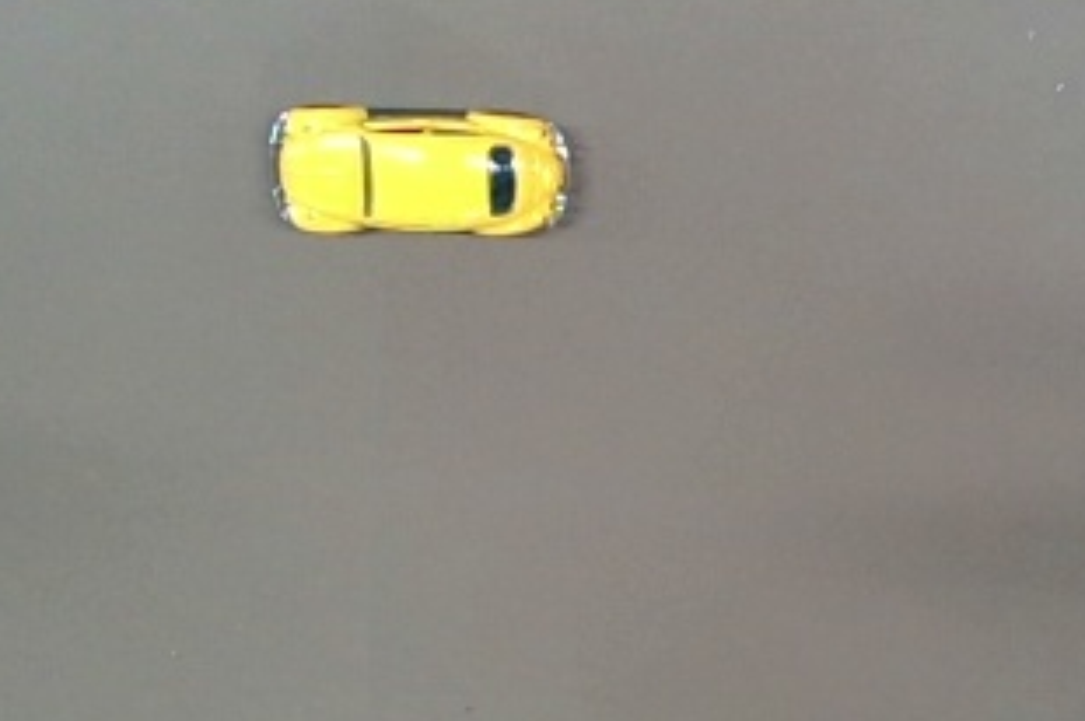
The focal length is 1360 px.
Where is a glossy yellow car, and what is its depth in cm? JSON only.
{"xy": [355, 169], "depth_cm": 49.8}
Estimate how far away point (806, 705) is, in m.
0.59
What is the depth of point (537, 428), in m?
0.56
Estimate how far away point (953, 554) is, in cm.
57.3
